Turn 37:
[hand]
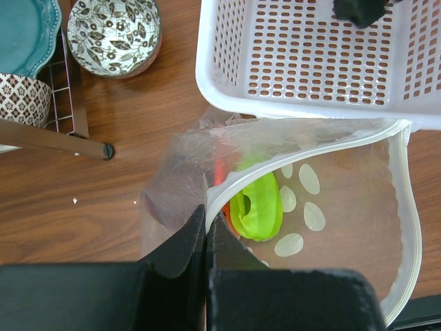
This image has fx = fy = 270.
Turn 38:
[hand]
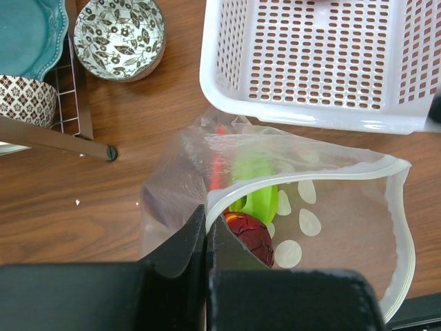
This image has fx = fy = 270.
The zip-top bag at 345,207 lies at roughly 339 mm from the camera.
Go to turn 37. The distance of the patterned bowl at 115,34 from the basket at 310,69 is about 263 mm.
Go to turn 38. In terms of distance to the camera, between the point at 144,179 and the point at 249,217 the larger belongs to the point at 144,179.
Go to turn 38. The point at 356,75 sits 348 mm from the camera.
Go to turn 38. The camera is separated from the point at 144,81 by 378 mm.
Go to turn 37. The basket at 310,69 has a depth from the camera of 339 mm.
